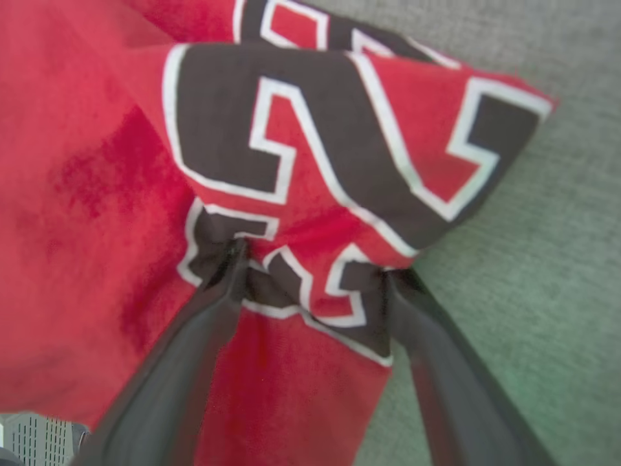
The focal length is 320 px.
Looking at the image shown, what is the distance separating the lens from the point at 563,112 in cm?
6.5

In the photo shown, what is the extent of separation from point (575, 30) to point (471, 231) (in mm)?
46

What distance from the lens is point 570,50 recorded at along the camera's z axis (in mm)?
63

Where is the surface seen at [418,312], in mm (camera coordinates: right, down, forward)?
(26, 19, 77)

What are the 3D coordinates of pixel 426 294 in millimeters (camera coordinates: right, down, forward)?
(29, 16, 81)

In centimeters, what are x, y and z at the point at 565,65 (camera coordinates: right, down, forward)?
(5.3, -3.5, 6.4)

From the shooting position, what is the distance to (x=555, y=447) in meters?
0.080

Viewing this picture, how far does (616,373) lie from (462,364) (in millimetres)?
41

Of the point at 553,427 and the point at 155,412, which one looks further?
the point at 553,427

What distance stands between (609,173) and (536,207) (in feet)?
0.049

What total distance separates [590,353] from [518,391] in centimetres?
1.9

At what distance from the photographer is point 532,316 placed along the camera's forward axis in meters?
0.075

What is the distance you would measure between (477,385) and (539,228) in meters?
0.037

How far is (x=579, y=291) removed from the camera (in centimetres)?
7.1

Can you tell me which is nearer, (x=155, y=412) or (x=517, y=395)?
(x=155, y=412)

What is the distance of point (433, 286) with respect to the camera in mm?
83

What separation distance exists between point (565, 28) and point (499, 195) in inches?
1.41

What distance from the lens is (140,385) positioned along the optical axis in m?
0.060

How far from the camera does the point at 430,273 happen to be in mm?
83

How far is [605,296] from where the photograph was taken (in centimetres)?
6.9
